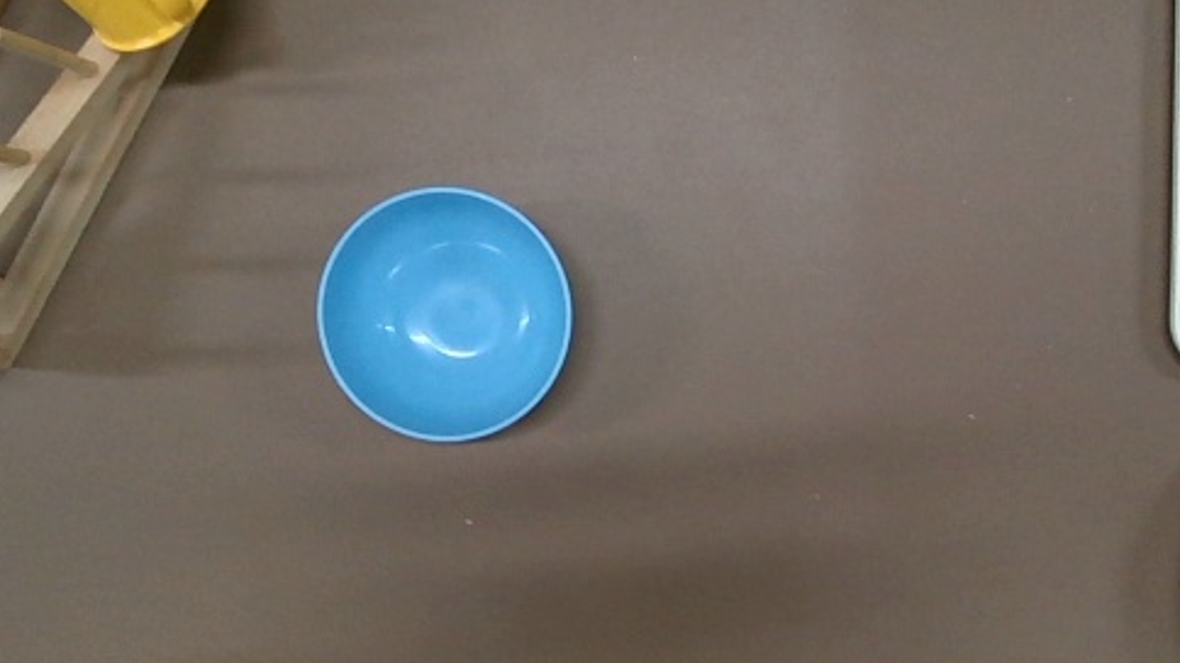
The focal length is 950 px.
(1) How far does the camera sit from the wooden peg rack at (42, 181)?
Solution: 19.0 in.
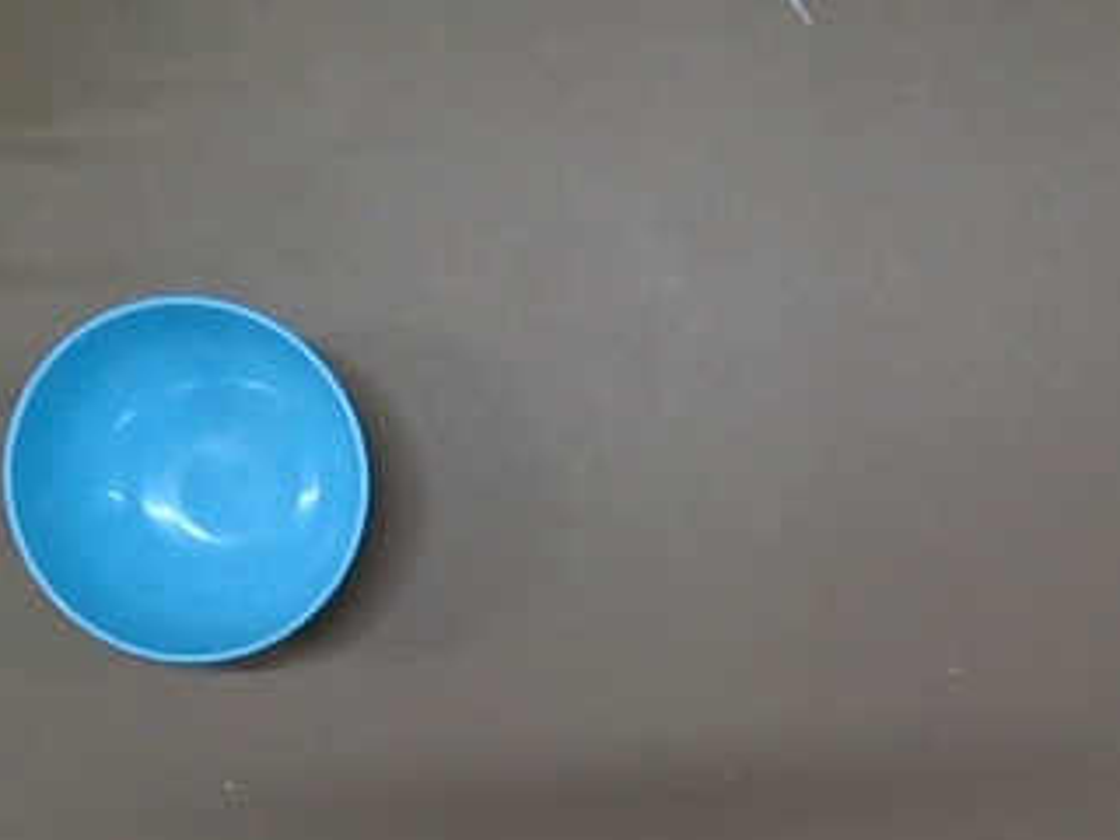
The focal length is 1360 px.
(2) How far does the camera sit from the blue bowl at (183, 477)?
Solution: 21.0 in.
